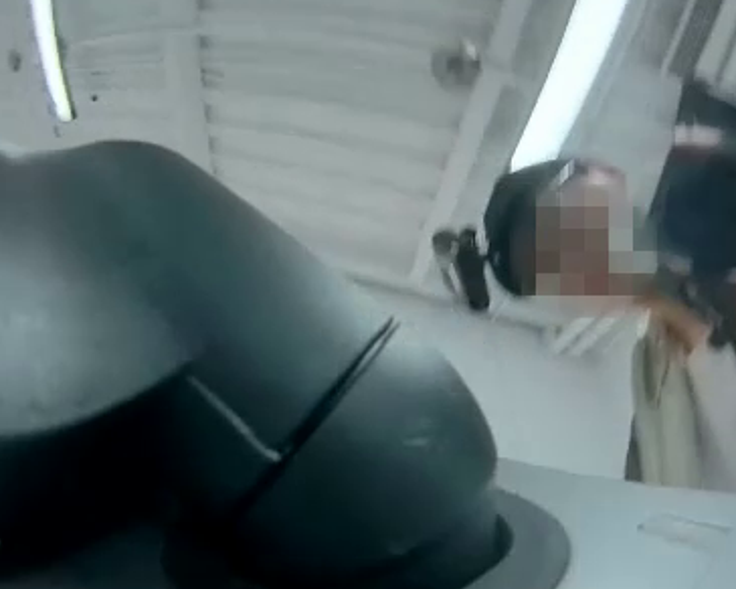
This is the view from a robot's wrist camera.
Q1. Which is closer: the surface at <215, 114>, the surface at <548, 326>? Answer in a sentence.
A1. The surface at <215, 114> is closest.

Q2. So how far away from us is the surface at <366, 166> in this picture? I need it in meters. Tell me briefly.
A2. Maybe 1.87 metres.

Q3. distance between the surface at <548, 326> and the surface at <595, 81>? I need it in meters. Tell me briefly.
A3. Roughly 1.80 metres in a straight line.

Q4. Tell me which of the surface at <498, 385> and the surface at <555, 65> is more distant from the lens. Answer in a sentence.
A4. The farther one is the surface at <498, 385>.

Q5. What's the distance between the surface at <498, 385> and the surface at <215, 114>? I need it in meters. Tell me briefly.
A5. Around 2.69 metres.

